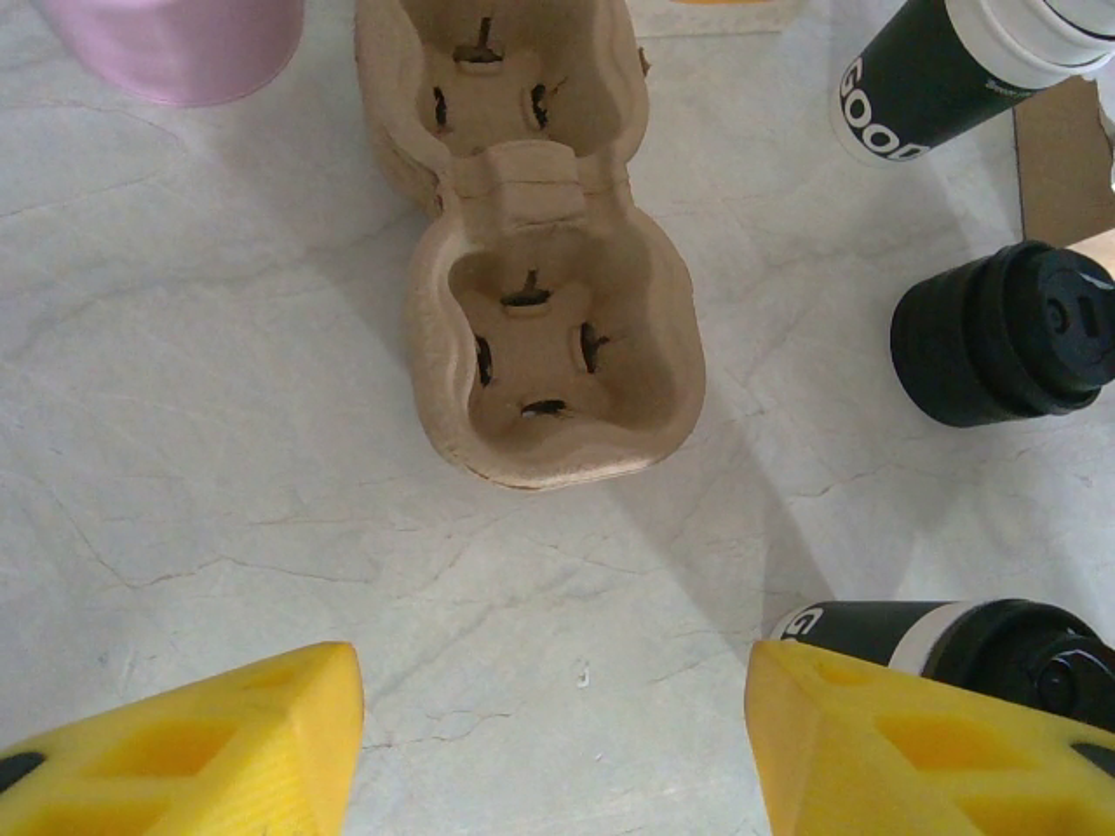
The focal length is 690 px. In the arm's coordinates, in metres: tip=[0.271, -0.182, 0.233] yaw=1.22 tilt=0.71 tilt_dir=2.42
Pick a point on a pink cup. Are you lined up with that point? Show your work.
Pink cup: at (187, 53)
Going straight down, the gripper lands at: (400, 597)
Error right in the image ≈ -0.096 m
Error up in the image ≈ 0.213 m
Image right, in the arm's axes = (cos(yaw), sin(yaw)) = (cos(1.22), sin(1.22)) = (0.344, 0.939)
Image up, in the arm's axes = (-sin(yaw), cos(yaw)) = (-0.939, 0.344)
Move = error right * image right + error up * image up = -0.096 * (0.344, 0.939) + 0.213 * (-0.939, 0.344) = (-0.233, -0.017) m
New position = tip + move = (0.271, -0.182) + (-0.233, -0.017) = (0.038, -0.199) m
Length of the move = sqrt((-0.233)^2 + (-0.017)^2) = 0.234 m
Lined up (within 0.02 m)? 0.234 >= 0.02, so no
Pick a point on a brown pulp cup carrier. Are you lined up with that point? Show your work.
Brown pulp cup carrier: at (554, 340)
Going straight down, the gripper lands at: (400, 597)
Error right in the image ≈ 0.056 m
Error up in the image ≈ 0.106 m
Image right, in the arm's axes = (cos(yaw), sin(yaw)) = (cos(1.22), sin(1.22)) = (0.344, 0.939)
Image up, in the arm's axes = (-sin(yaw), cos(yaw)) = (-0.939, 0.344)
Move = error right * image right + error up * image up = 0.056 * (0.344, 0.939) + 0.106 * (-0.939, 0.344) = (-0.080, 0.089) m
New position = tip + move = (0.271, -0.182) + (-0.080, 0.089) = (0.191, -0.093) m
Length of the move = sqrt((-0.080)^2 + 0.089^2) = 0.120 m
Lined up (within 0.02 m)? 0.120 >= 0.02, so no
